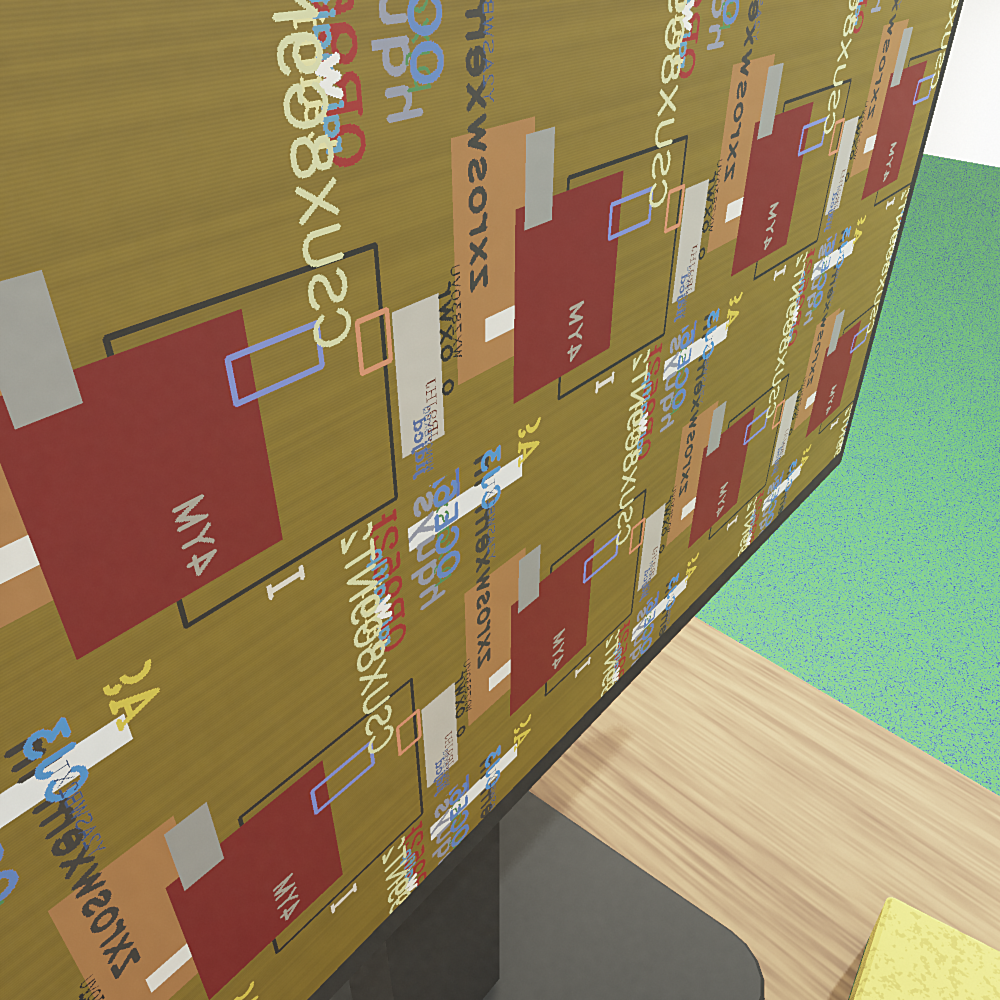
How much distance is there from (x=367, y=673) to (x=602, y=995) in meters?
0.249

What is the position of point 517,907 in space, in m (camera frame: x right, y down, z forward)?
(0.008, 0.183, 0.390)

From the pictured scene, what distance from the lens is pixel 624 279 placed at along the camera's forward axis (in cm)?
21.3

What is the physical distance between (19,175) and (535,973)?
1.195 feet

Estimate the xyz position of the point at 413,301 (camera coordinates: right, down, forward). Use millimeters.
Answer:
(-16, -36, 158)

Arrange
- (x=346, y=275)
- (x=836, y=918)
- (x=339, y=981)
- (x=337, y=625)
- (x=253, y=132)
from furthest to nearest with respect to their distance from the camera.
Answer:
(x=836, y=918) > (x=339, y=981) > (x=337, y=625) > (x=346, y=275) > (x=253, y=132)

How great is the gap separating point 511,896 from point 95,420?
342 millimetres

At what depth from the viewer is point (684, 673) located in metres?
0.522

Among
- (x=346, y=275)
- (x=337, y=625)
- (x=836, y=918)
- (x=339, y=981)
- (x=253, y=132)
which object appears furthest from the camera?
(x=836, y=918)

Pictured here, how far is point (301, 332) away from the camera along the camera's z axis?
0.140m

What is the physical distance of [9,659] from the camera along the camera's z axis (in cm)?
12.1

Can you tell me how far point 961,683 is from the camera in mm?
1391

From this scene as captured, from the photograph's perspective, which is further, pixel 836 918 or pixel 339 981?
pixel 836 918

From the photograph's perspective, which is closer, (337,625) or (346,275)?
(346,275)

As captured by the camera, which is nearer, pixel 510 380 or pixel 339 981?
pixel 510 380

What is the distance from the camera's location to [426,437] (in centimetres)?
17.5

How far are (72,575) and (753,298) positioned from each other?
22.5 cm

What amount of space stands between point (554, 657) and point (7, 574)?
173 millimetres

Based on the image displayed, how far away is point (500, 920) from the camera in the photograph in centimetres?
38.6

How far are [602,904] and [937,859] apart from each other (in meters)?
0.169

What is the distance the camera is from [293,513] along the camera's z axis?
15.4cm

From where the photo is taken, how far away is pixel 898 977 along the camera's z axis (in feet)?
1.114

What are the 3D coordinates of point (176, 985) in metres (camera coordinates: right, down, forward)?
(-0.066, 0.100, 0.178)
